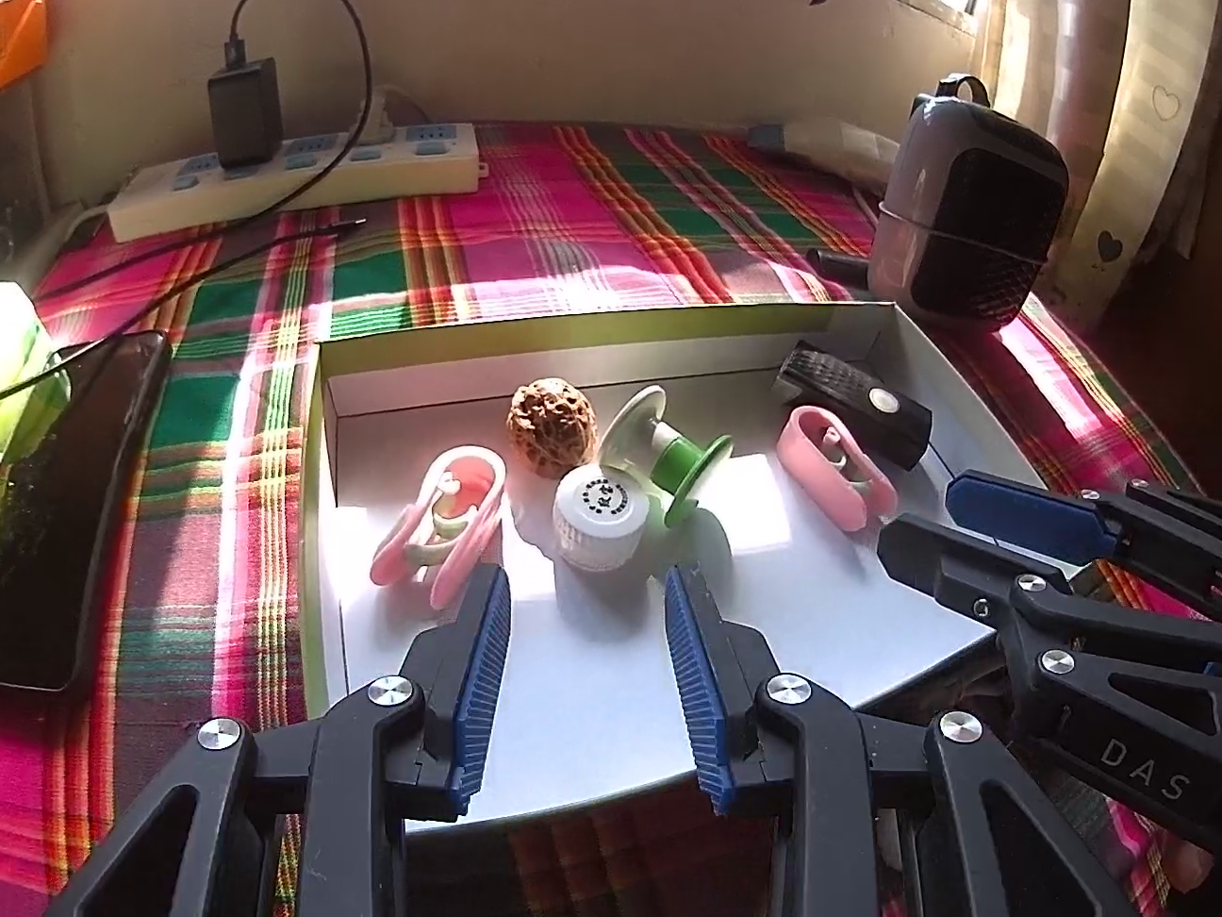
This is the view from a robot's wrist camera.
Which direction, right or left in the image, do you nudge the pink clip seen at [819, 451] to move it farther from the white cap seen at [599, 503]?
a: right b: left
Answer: a
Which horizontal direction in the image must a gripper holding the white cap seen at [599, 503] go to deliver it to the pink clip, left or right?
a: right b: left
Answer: a
